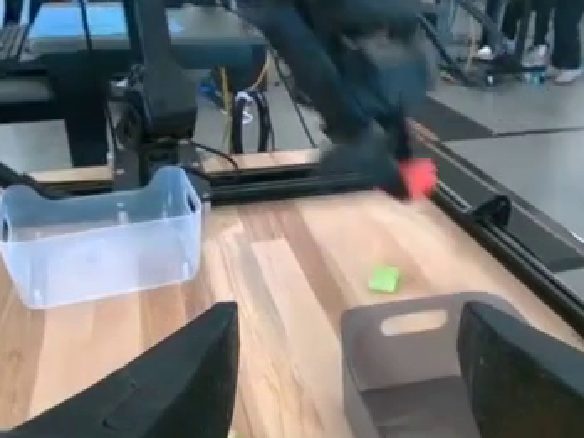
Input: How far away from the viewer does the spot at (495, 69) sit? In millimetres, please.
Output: 4646mm
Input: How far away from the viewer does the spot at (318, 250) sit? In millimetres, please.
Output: 638mm
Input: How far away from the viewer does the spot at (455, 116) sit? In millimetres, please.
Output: 3808mm
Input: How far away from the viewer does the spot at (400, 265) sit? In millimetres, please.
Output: 612mm
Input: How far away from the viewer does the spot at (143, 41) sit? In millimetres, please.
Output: 626mm
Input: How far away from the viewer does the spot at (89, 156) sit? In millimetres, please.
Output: 1076mm
